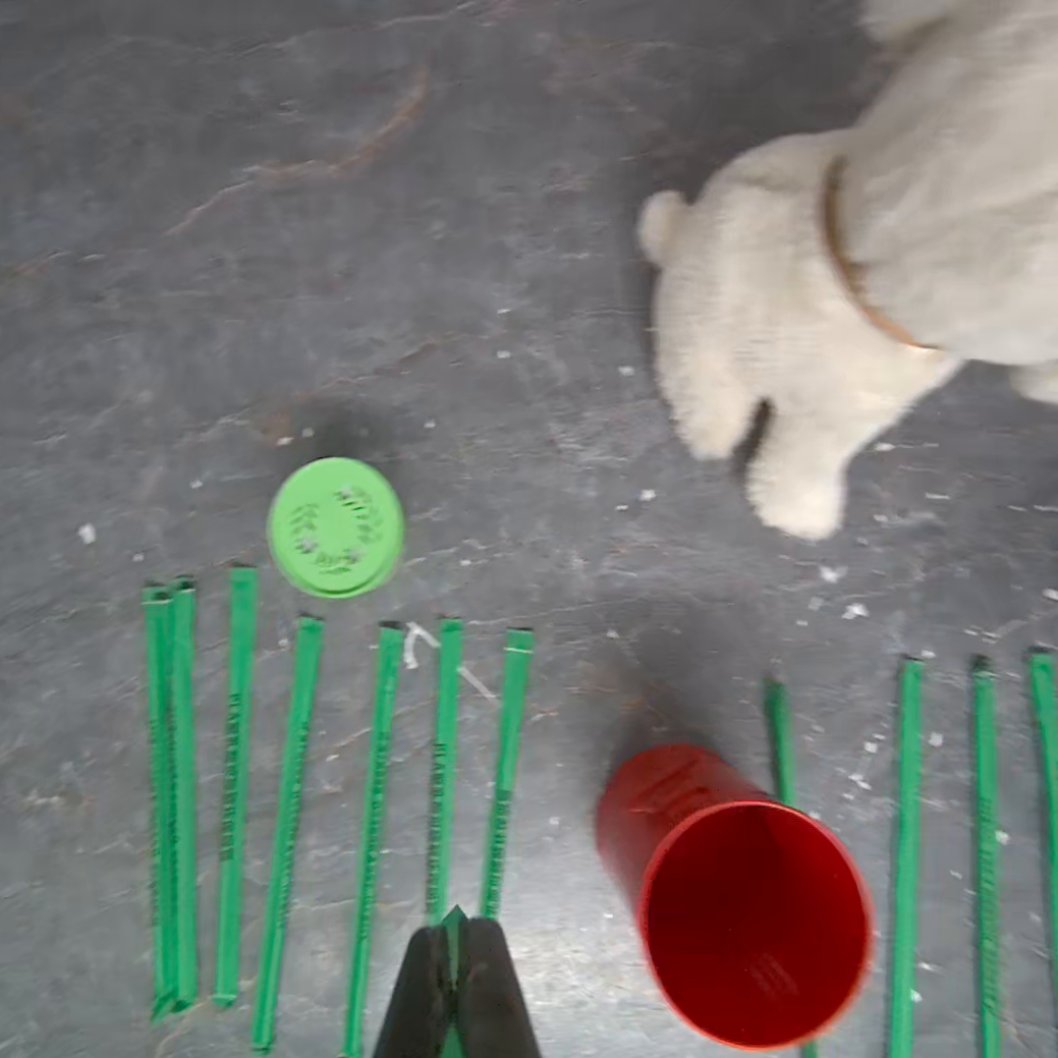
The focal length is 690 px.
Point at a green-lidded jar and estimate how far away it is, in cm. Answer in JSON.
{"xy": [338, 511], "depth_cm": 35.1}
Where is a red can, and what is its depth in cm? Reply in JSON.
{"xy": [738, 876], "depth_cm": 36.2}
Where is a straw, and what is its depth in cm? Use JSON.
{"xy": [311, 625], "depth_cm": 39.7}
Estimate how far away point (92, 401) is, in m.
0.408
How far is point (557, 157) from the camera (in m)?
0.402
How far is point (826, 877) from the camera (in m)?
0.299
